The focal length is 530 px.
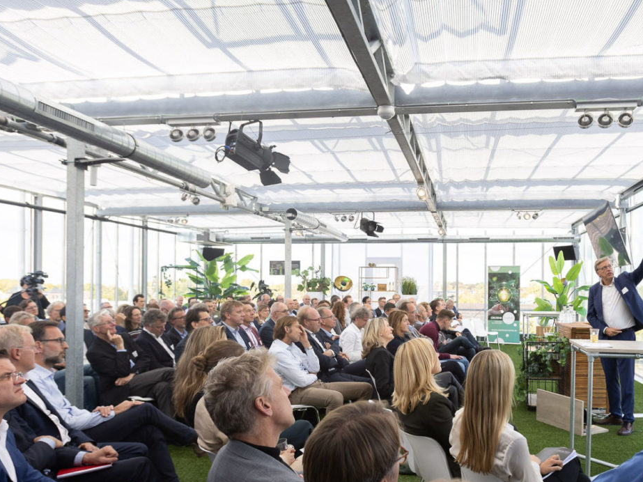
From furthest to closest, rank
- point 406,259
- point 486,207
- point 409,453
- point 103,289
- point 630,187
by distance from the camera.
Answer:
point 406,259 → point 103,289 → point 486,207 → point 630,187 → point 409,453

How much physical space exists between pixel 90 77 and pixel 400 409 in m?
3.79

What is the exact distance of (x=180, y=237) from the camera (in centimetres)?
1830

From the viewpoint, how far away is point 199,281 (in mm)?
12953

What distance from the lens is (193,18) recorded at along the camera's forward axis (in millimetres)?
3576

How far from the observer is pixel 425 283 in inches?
746

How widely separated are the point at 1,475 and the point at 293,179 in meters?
7.27

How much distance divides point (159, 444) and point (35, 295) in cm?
530

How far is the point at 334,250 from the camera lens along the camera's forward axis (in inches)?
799

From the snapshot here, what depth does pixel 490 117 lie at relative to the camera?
547cm

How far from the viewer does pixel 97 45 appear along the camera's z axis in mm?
4033

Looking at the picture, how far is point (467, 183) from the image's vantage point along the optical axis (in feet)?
30.5

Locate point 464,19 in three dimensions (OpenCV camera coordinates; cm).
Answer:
(92, -141, 344)

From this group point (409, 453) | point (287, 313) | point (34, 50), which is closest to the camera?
point (409, 453)

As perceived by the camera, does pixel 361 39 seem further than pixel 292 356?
No

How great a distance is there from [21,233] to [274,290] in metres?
8.79

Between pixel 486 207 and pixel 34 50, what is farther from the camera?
pixel 486 207

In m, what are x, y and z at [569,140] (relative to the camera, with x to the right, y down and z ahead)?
(3.02, -1.21, 6.35)

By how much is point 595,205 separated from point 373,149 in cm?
579

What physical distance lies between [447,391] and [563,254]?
1132 centimetres

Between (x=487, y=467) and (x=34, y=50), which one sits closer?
(x=487, y=467)

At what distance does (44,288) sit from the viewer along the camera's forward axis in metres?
11.9

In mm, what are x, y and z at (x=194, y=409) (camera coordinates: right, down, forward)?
(-886, 1190, 3693)
